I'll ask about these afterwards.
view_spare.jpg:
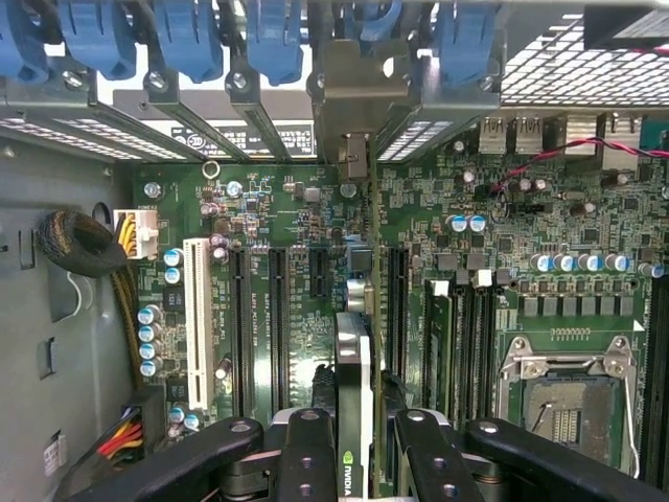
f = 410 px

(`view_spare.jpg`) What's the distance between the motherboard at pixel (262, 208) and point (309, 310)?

5.9 centimeters.

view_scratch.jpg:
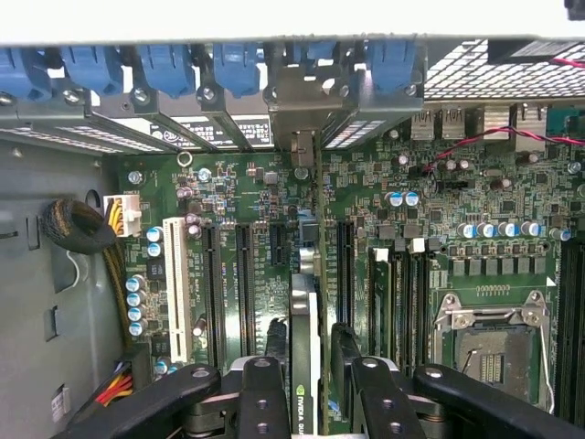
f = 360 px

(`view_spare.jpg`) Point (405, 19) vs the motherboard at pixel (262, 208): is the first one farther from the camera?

No.

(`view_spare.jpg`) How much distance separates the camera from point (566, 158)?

19.9 centimeters.

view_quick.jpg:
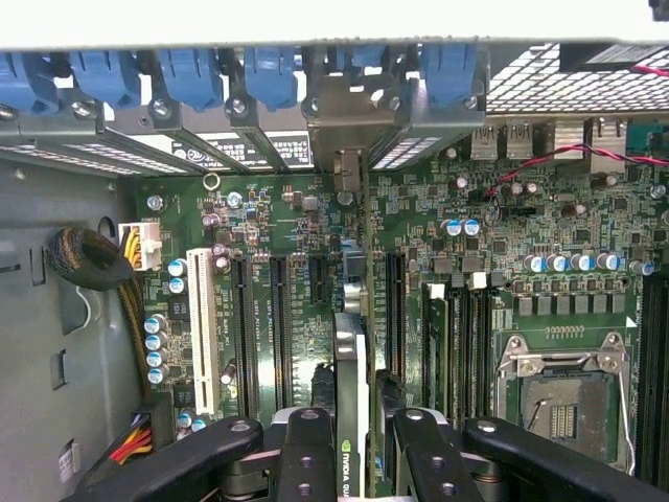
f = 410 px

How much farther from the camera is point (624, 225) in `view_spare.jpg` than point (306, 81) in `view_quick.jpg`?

11.2 centimeters.

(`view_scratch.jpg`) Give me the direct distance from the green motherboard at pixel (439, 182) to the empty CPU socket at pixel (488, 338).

10.7 centimeters.

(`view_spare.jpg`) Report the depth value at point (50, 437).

15.9 centimeters.

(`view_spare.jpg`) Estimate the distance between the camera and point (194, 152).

18.4 centimeters.

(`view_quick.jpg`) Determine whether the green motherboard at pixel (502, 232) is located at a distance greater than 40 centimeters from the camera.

No.

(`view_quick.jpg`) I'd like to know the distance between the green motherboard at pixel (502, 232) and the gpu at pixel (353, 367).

12.3 centimeters.

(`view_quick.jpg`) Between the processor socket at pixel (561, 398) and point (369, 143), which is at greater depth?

The processor socket at pixel (561, 398).

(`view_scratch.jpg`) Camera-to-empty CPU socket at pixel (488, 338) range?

22.9 centimeters.

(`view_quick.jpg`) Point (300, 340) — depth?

22.4 centimeters.

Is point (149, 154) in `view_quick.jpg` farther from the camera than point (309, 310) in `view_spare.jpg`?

No.

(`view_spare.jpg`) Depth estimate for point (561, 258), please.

21.6 centimeters.

